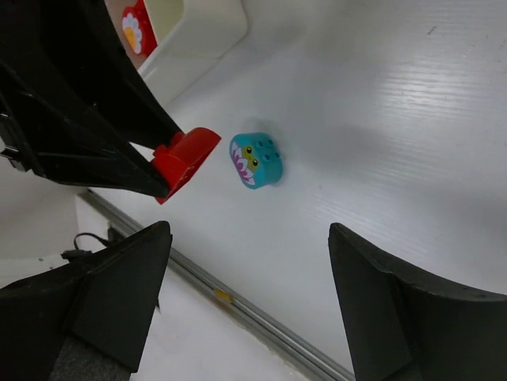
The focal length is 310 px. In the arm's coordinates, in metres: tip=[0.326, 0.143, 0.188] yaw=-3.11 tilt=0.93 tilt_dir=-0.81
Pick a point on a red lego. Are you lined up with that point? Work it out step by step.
Red lego: at (185, 159)
Going straight down, the gripper lands at: (384, 177)
Gap right in the image ≈ -0.050 m
Gap up in the image ≈ 0.029 m
Image right, in the arm's axes = (cos(yaw), sin(yaw)) = (cos(-3.11), sin(-3.11)) = (-1.000, -0.032)
Image up, in the arm's axes = (-sin(yaw), cos(yaw)) = (0.032, -1.000)
Move = gap right × image right + gap up × image up = -0.050 × (-1.000, -0.032) + 0.029 × (0.032, -1.000) = (0.051, -0.027) m
Target = tip + move = (0.326, 0.143) + (0.051, -0.027) = (0.377, 0.116) m
Length of the move = √(0.051² + (-0.027)²) = 0.058 m
Lined up (within 0.02 m)? 0.058 ≥ 0.02, so no
